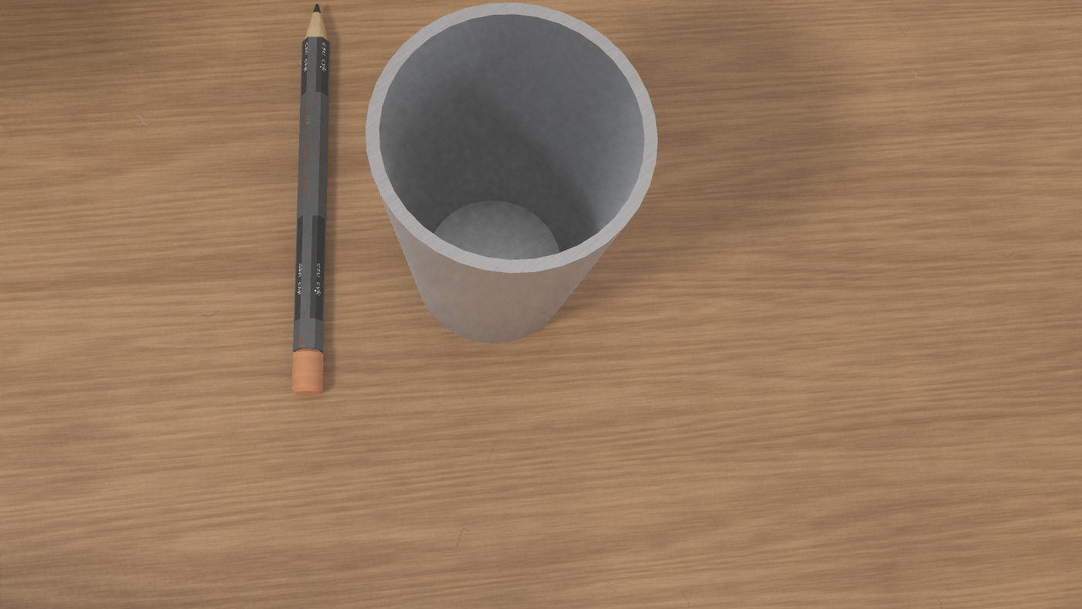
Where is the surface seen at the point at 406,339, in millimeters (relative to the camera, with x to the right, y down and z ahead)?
(-39, 10, 378)

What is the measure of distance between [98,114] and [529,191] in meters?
0.131

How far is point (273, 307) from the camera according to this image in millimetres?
378

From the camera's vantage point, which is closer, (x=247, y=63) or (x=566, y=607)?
(x=566, y=607)

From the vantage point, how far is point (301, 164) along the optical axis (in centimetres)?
38.5

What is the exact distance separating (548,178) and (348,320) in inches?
2.81

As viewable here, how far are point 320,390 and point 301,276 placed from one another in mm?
33

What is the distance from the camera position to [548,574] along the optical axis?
1.191 ft

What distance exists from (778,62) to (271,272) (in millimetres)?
170

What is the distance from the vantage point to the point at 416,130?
32.6 cm

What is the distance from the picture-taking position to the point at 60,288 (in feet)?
1.229

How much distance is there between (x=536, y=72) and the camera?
12.66 inches

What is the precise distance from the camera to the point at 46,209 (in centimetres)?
38.1

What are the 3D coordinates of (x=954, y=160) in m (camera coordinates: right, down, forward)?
(0.129, -0.045, 0.409)

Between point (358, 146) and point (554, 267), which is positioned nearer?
point (554, 267)

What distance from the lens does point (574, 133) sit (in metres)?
0.336

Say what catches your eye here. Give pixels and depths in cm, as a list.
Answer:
- pencil [311,211]: 37.9 cm

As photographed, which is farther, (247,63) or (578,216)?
(247,63)
